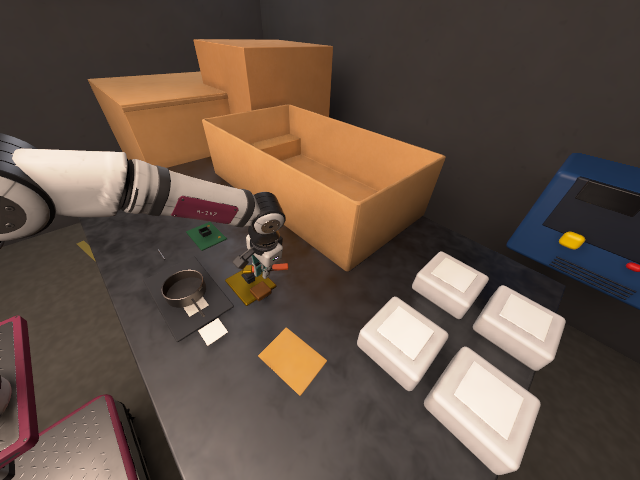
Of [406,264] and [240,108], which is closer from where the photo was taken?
[406,264]

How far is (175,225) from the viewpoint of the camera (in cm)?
98.8

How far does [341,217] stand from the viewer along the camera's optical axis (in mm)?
729

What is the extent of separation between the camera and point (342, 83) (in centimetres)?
199.6

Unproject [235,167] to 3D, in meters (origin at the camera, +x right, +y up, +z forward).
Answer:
(-0.376, 0.323, 1.112)

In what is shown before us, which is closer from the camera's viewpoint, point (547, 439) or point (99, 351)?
point (547, 439)

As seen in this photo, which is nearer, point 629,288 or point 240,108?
point 629,288

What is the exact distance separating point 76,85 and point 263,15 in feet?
5.346

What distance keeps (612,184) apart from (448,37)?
1194mm

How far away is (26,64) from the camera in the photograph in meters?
1.554

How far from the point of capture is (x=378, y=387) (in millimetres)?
573

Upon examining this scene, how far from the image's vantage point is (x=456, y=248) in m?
0.950

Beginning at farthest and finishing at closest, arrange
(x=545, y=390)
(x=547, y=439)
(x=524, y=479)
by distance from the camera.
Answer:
(x=545, y=390)
(x=547, y=439)
(x=524, y=479)

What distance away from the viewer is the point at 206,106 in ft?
4.555

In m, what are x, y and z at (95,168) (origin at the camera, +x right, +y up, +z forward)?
(-0.272, 0.086, 0.302)

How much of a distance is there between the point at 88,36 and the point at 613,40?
9.400 feet

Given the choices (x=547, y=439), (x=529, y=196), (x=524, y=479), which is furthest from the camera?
(x=529, y=196)

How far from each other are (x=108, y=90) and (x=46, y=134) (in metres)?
0.888

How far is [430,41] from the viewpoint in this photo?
145.3 cm

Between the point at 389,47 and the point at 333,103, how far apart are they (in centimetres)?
62.3

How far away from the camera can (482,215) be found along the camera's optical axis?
1.659 m

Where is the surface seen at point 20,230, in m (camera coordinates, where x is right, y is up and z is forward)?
(-0.343, 0.011, 0.286)

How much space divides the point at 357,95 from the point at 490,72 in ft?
2.971
